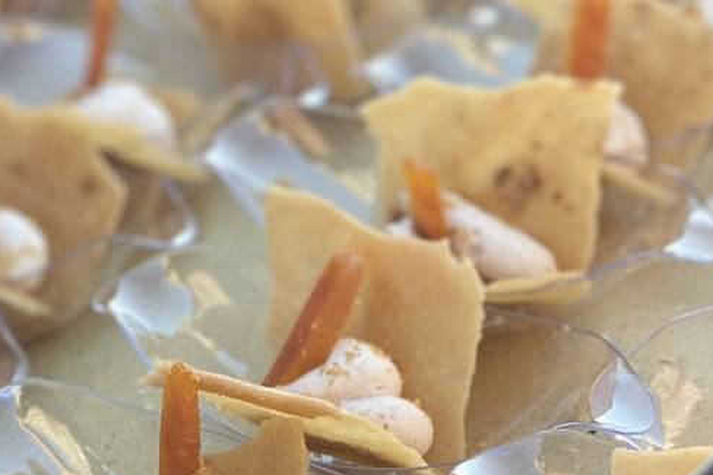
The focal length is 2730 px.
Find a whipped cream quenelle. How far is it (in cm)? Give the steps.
Position in the image: (487, 241)
Endpoints: (405, 206), (555, 271)
Size in the image = sqrt((555 - 405)**2 + (271 - 206)**2) = 163 px
Real size ~ 2.9 cm
Distance from the camera = focal length * real size / size in the image = 2730 * 2.9 / 163 = 48.6 cm
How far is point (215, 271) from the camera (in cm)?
50.2
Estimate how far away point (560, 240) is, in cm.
49.5
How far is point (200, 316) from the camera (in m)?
0.49
